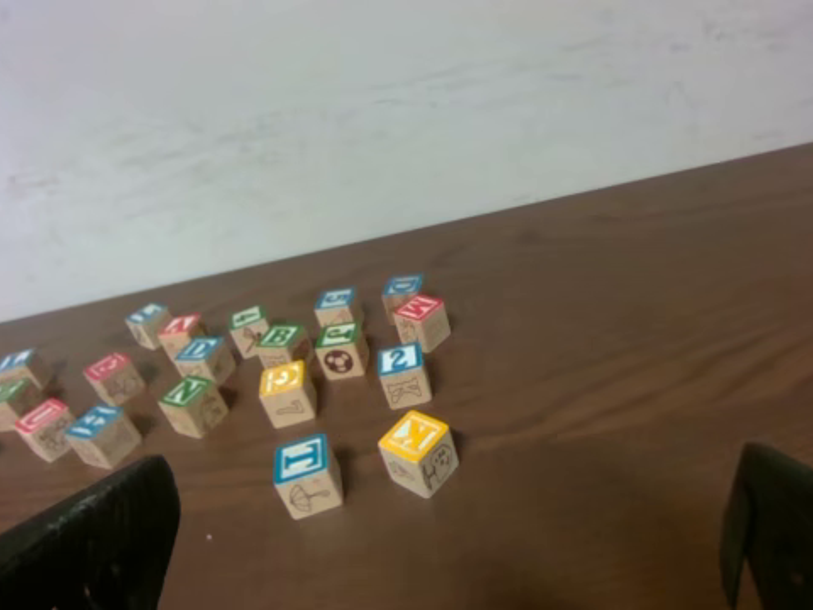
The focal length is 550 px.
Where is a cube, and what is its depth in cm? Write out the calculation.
Pixel: (417, 446)
Edge pixels: (394, 427), (446, 479)
Apparent size = sqrt((446 - 394)^2 + (479 - 427)^2) = 74 px
Physical size ≈ 4.0 cm
Distance = focal length * physical size / apparent size = 550 * 4.0 / 74 = 29.7 cm
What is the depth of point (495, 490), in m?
0.297
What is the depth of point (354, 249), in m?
0.606
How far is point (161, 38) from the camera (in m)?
0.512
